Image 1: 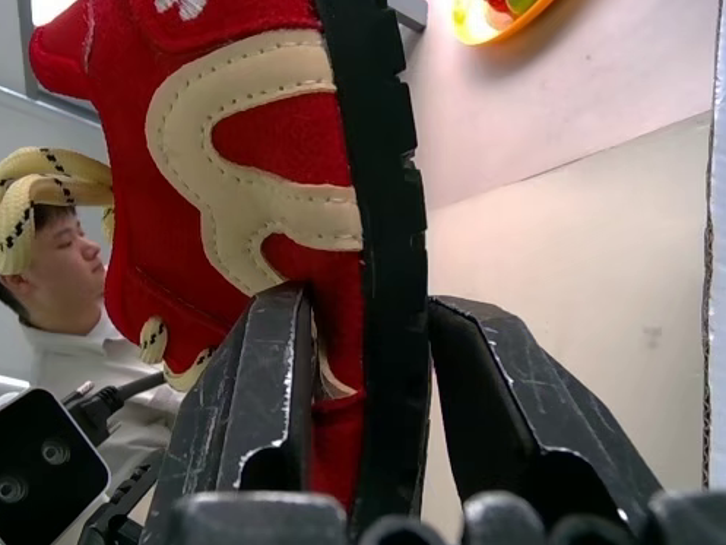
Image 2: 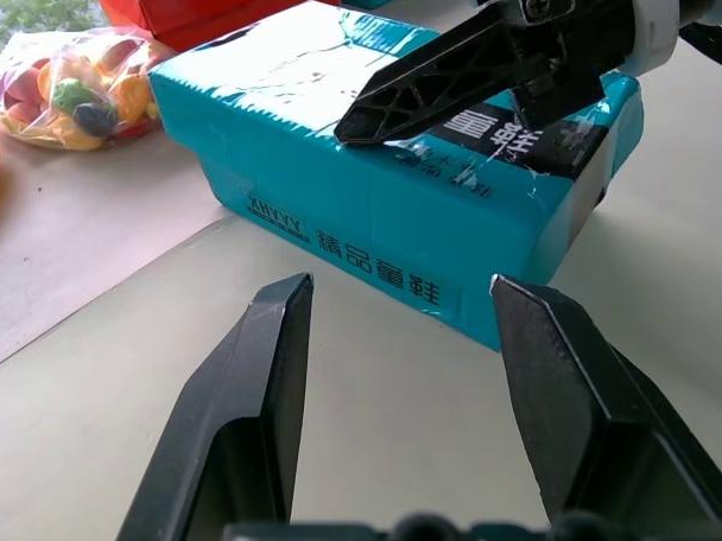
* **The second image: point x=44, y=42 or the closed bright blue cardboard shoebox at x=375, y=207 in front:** The closed bright blue cardboard shoebox at x=375, y=207
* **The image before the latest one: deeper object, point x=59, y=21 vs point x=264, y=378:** Point x=59, y=21
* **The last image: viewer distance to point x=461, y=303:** 8.1 in
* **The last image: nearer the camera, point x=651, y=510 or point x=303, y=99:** Point x=651, y=510
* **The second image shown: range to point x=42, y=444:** 8.2 in
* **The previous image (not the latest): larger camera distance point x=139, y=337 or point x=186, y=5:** Point x=139, y=337
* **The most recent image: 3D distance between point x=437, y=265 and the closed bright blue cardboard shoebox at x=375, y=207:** 1.4 in
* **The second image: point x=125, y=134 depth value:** 13.3 in
